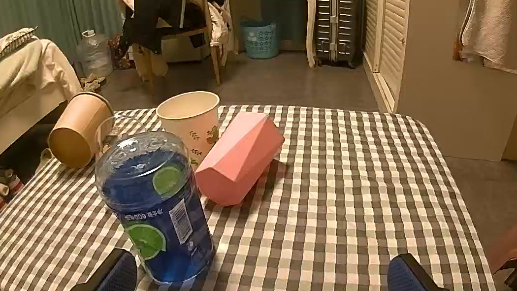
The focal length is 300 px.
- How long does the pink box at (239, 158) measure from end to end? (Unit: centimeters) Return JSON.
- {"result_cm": 10.9}
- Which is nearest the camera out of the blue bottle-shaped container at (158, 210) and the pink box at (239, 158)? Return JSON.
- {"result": "blue bottle-shaped container"}
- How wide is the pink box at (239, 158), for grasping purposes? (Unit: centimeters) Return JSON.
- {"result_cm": 5.7}
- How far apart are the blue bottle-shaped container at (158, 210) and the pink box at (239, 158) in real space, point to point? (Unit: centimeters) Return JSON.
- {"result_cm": 11.7}
